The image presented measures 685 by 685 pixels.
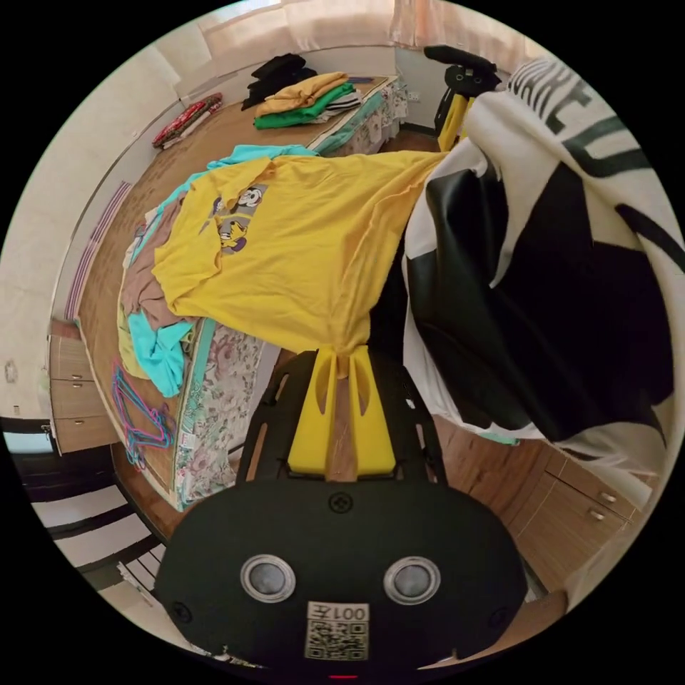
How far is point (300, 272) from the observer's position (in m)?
0.28

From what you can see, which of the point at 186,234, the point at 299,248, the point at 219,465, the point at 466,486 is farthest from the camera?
the point at 466,486

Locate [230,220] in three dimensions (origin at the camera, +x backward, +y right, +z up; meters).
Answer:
(-0.357, -0.267, 0.290)

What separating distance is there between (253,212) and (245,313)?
25.8 centimetres

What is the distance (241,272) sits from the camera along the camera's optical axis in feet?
1.02

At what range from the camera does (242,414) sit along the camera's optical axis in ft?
2.11

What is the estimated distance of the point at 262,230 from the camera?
35.7 centimetres

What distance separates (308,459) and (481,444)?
44.45 inches

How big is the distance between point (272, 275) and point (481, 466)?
1.24 m

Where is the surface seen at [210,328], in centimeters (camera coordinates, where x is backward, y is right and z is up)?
(-39.6, -31.6, 4.3)

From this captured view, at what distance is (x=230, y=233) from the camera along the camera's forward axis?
0.36 meters

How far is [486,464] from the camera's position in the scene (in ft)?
2.65

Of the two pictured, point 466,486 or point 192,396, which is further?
point 466,486

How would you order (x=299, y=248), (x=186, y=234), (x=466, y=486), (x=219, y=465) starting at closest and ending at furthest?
(x=299, y=248)
(x=186, y=234)
(x=219, y=465)
(x=466, y=486)

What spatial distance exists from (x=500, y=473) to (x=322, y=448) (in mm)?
1314

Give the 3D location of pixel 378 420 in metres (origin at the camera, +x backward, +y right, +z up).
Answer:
(-0.076, 0.012, -0.029)

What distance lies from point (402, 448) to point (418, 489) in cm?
1.9

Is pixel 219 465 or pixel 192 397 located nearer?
pixel 192 397

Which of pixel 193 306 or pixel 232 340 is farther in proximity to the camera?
pixel 232 340

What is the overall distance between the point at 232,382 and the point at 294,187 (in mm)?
556

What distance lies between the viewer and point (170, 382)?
1.172 feet

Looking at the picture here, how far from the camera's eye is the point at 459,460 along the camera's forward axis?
835mm

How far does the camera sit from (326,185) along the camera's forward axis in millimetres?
320
